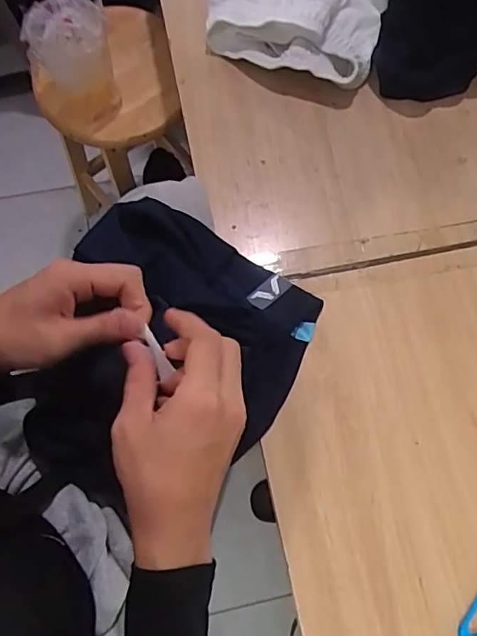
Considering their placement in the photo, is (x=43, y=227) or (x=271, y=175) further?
(x=43, y=227)

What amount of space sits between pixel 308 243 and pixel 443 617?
0.444 metres

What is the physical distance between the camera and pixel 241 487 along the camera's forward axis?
4.411 ft

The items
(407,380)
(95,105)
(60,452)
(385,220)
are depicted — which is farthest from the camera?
(95,105)

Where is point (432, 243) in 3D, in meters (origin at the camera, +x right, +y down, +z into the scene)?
(0.250, -0.096, 0.646)

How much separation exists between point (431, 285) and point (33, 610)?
52.2cm

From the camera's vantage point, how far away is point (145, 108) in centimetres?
94.0

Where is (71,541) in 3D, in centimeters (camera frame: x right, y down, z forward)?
(-14.7, 19.8, 46.2)

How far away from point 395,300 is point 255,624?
1.030m

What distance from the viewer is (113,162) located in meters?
0.987

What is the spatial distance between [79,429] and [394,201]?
47.5cm

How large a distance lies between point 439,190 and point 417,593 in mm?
491

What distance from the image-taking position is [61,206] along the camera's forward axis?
1.597 m

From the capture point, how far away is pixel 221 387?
0.353 metres

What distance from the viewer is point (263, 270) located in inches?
24.65

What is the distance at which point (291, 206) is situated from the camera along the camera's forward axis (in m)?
0.662

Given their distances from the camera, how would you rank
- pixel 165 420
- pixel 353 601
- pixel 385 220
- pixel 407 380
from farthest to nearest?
1. pixel 385 220
2. pixel 407 380
3. pixel 353 601
4. pixel 165 420

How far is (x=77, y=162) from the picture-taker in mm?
1349

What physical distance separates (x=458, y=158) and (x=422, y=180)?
0.191 ft

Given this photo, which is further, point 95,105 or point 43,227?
point 43,227

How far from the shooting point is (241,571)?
1286mm

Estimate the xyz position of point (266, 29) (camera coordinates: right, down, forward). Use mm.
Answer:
(38, -395, 699)

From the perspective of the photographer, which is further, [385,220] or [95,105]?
[95,105]
